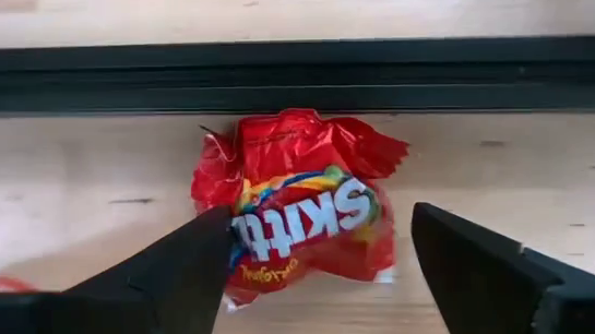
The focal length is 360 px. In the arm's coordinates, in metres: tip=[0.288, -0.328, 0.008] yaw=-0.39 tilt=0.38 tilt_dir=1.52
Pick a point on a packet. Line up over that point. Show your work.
Packet: pixel (293, 167)
Where the gripper would land: (327, 217)
Error right in the picture ≈ -0.010 m
Error up in the picture ≈ 0.016 m
Picture right, in the arm's axes = (cos(yaw), sin(yaw)) = (cos(-0.39), sin(-0.39)) = (0.925, -0.380)
Picture up, in the arm's axes = (-sin(yaw), cos(yaw)) = (0.380, 0.925)
Move = error right * picture right + error up * picture up = -0.010 * (0.925, -0.380) + 0.016 * (0.380, 0.925) = (-0.003, 0.019) m
New position = tip + move = (0.288, -0.328) + (-0.003, 0.019) = (0.285, -0.309) m
Distance to move = sqrt((-0.003)^2 + 0.019^2) = 0.019 m
Lined up before the move (within 0.02 m)? 0.019 < 0.02, so yes
